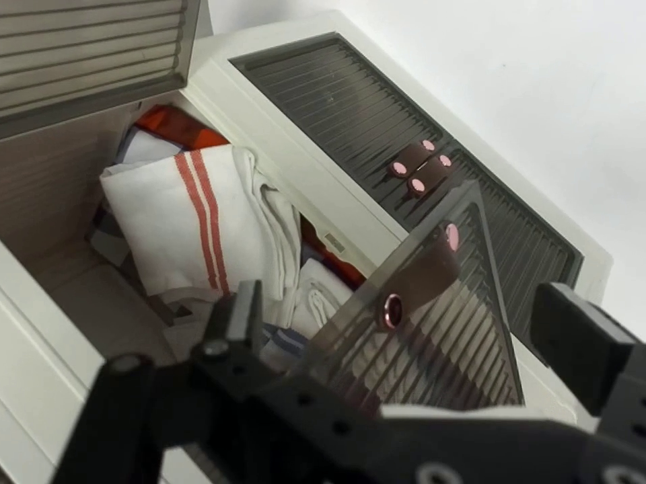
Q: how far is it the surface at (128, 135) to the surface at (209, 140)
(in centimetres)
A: 7.9 centimeters
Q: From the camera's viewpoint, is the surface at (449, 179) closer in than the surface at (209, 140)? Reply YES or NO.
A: NO
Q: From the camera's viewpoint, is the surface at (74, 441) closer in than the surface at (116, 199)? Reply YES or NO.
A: YES
